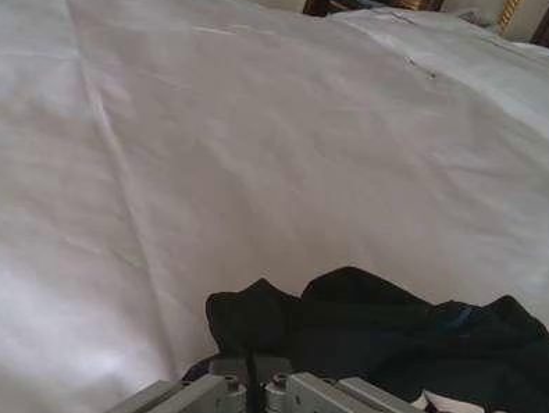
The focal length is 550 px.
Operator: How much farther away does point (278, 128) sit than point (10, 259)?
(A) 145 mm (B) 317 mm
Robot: B
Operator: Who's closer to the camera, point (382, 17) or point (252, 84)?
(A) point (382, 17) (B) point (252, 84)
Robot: B
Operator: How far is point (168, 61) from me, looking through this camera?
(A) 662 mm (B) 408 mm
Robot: A
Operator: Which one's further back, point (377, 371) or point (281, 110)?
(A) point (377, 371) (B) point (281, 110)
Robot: B
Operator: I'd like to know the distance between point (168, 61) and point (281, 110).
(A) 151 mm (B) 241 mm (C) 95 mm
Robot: A
